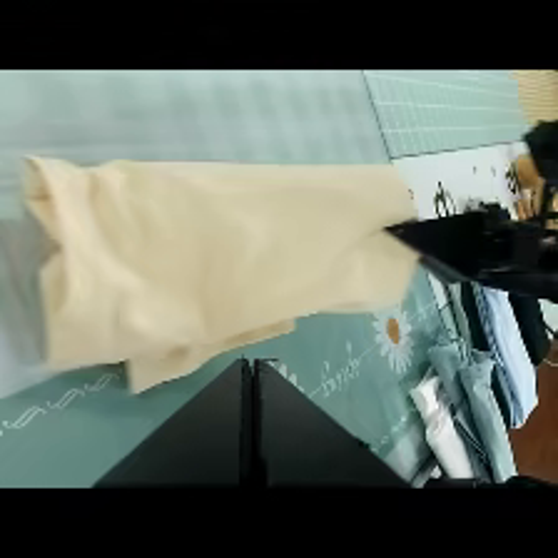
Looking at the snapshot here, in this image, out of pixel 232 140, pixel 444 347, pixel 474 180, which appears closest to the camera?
pixel 232 140

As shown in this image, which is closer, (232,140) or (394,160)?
(232,140)

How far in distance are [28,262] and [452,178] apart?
3.233ft

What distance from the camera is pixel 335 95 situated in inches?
35.17

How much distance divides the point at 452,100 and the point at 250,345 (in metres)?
0.974

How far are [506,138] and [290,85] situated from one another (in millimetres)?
1083

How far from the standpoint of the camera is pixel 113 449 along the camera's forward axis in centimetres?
46.6

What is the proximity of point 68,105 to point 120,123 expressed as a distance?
5.4cm

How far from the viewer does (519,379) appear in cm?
106.0

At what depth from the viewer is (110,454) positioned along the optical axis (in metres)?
0.463

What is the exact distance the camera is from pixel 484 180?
139.8 cm

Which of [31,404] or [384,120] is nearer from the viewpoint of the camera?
[31,404]

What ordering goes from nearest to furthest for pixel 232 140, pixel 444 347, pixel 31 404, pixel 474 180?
pixel 31 404, pixel 232 140, pixel 444 347, pixel 474 180

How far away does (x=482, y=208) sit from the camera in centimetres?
133.4

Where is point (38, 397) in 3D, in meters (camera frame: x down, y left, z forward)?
(0.078, 0.159, 0.430)

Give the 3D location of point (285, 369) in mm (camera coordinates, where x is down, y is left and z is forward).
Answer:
(88, -27, 649)

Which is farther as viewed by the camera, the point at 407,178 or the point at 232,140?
the point at 407,178

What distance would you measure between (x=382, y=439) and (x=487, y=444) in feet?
0.704

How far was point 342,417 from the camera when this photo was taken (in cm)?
71.5

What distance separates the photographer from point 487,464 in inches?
35.16

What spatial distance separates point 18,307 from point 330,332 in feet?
1.320

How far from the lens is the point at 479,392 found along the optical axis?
87.3cm

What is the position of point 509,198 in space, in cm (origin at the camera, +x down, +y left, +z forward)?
(-23.4, -64.2, 154.0)
